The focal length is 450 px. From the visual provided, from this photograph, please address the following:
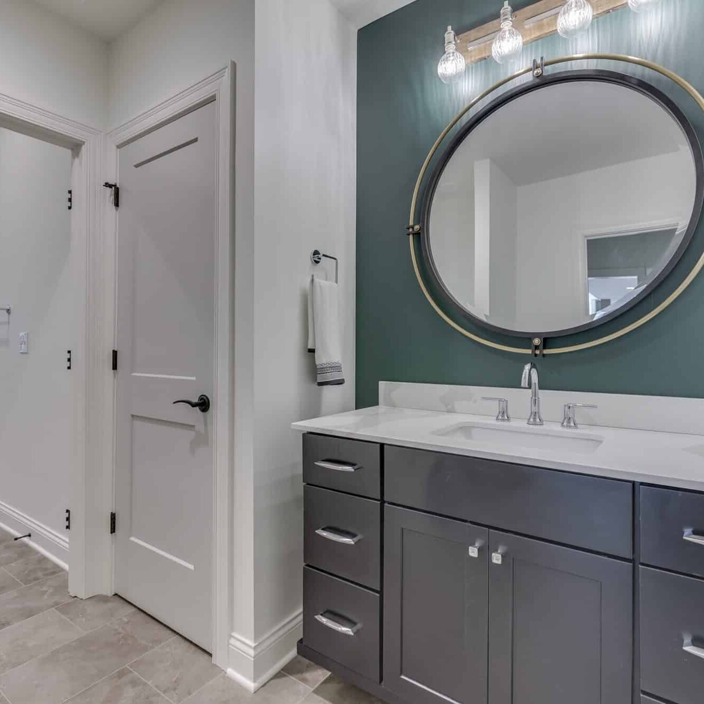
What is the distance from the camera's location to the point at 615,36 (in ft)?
4.82

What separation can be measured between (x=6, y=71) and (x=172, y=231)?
91cm

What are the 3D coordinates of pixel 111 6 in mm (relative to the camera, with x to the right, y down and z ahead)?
(-995, -1429, 1871)

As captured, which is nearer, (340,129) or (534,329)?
(534,329)

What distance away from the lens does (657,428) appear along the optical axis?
4.48ft

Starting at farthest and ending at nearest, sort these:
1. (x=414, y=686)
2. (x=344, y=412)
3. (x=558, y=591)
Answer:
(x=344, y=412)
(x=414, y=686)
(x=558, y=591)

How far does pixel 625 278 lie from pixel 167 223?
169cm

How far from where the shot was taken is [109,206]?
2.07 metres

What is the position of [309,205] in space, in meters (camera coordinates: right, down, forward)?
(-0.17, -0.59, 1.80)

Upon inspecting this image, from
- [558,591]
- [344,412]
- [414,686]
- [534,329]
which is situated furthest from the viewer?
[344,412]

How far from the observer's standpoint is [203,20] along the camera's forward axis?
170cm

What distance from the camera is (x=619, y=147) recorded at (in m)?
1.46

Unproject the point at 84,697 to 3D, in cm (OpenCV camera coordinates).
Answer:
(-86, 112, 146)

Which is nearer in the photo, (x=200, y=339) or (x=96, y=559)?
(x=200, y=339)

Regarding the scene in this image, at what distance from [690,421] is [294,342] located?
1289 mm

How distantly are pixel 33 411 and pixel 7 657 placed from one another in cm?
132

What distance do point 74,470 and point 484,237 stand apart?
6.68ft

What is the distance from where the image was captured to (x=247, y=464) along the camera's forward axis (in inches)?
61.2

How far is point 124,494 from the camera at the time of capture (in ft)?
6.72

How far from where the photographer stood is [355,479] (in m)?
1.37

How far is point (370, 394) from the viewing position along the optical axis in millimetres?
2018

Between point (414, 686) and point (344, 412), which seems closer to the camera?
point (414, 686)

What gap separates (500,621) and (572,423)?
646mm
